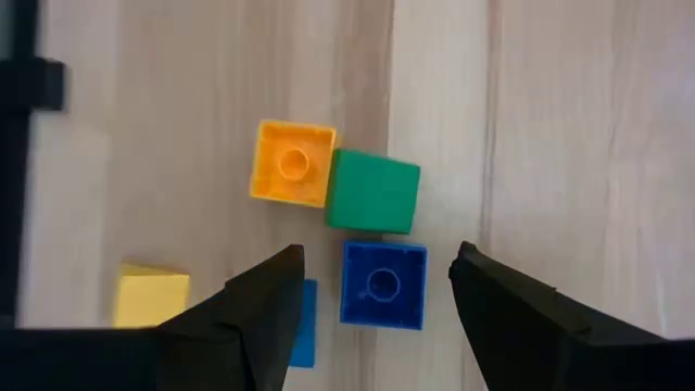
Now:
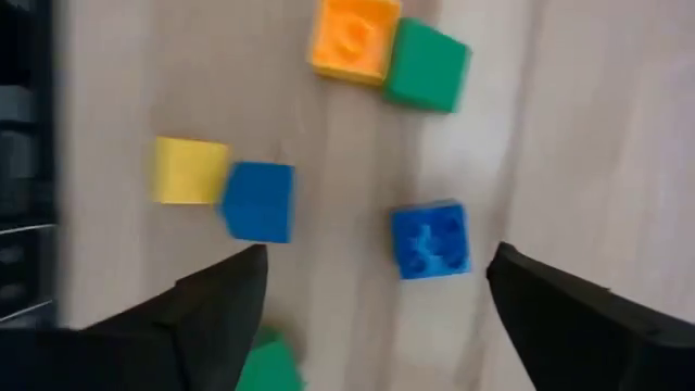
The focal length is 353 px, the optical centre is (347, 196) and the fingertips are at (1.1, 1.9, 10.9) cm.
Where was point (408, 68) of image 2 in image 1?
[347, 201]
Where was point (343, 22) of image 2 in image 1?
[280, 151]
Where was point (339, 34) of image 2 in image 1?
[277, 164]
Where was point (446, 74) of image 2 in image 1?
[397, 198]
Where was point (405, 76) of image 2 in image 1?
[347, 207]
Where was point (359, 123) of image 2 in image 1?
[311, 246]
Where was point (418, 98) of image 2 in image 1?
[366, 228]
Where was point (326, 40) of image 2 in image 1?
[264, 171]
